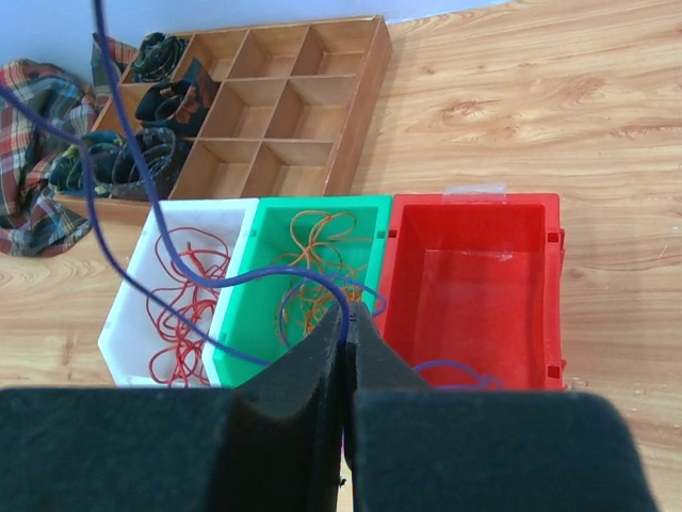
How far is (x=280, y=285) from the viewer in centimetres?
41.3

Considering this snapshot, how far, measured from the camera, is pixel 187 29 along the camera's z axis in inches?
24.13

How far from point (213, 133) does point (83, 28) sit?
0.294m

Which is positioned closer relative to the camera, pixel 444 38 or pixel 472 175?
pixel 472 175

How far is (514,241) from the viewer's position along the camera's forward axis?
0.360 metres

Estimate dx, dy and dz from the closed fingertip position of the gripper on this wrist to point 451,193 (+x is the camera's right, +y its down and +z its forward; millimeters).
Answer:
(79, -65, 186)

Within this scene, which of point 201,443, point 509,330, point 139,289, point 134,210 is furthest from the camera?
point 134,210

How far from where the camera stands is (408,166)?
45.7 centimetres

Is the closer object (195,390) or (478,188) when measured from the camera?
(195,390)

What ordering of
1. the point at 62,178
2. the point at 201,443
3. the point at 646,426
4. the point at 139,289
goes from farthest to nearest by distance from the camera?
the point at 62,178 > the point at 139,289 > the point at 646,426 > the point at 201,443

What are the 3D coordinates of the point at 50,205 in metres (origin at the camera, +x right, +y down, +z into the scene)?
(-0.364, -0.064, 0.595)

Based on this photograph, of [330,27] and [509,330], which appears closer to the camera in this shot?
[509,330]

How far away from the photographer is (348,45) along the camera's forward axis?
21.25 inches

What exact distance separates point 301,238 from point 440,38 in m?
0.295

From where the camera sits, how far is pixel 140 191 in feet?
1.574

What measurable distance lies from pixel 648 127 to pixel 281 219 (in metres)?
0.330

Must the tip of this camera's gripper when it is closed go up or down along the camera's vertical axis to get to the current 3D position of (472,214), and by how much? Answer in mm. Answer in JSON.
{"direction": "up", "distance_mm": 50}

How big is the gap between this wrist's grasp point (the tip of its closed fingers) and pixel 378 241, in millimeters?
196

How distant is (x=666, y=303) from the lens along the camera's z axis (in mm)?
320

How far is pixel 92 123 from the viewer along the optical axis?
2.031 ft

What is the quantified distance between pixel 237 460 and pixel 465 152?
0.439 meters

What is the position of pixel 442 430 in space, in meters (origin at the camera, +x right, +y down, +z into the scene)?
(0.007, 0.012, 0.032)

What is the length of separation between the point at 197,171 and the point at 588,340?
41.9 centimetres

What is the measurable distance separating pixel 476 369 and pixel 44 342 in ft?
1.578

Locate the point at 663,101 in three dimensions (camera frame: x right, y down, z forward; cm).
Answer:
(28.7, -13.7, 38.5)

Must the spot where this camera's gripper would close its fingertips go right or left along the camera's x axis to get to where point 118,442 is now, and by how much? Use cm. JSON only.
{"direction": "left", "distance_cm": 1.9}

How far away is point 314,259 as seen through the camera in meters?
0.427
